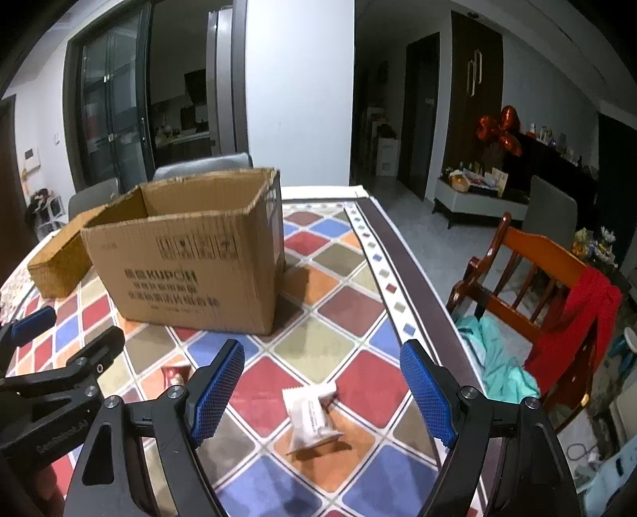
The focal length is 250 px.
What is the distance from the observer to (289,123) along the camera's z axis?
46.15 inches

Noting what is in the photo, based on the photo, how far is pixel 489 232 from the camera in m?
2.109

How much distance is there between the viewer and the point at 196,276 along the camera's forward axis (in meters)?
0.210

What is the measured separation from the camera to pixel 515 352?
3.349ft

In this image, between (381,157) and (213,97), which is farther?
(381,157)

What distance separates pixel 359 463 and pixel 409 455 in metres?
0.045

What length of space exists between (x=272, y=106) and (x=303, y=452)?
1.440 metres

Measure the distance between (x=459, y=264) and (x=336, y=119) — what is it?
4.349 ft

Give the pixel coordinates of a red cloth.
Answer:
(577, 318)

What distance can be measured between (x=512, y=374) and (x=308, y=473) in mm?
468

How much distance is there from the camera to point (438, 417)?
0.219 feet

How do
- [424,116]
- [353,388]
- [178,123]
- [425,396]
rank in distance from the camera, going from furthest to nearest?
[178,123], [424,116], [353,388], [425,396]

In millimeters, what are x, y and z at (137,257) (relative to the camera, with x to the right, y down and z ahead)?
(-185, -17, 196)

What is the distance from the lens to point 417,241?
1889 millimetres

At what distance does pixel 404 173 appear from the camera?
121.87 inches

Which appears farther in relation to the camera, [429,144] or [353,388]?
[429,144]

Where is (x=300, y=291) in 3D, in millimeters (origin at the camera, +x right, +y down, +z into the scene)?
(-29, 24, 328)

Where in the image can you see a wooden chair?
(545, 256)

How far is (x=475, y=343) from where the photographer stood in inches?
15.89

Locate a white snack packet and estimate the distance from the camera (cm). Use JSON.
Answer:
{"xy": [313, 417], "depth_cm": 16.8}
